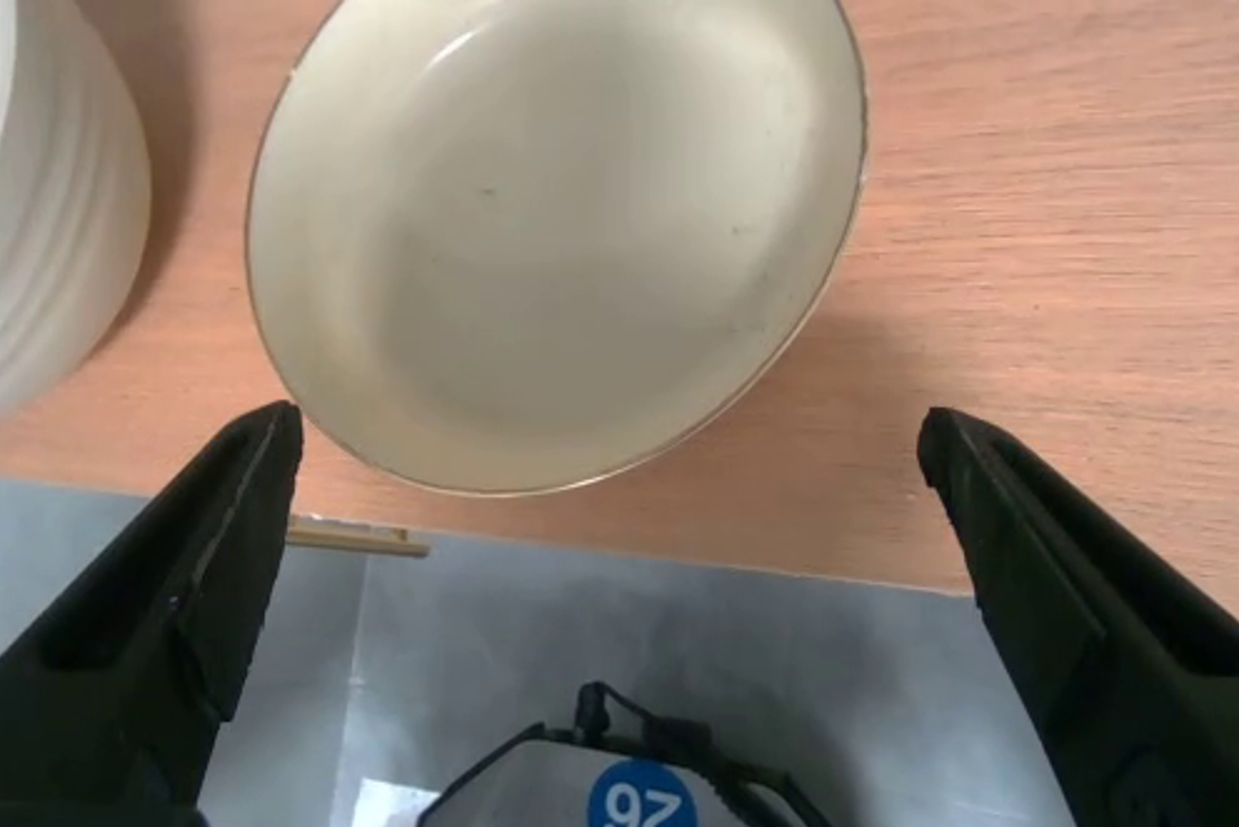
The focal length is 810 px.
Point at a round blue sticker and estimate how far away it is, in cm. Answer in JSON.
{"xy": [640, 800], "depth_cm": 74.1}
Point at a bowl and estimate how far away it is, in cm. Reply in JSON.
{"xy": [555, 173], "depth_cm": 21.5}
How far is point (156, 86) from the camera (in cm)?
27.9
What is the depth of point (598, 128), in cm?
21.2
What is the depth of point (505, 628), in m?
1.020
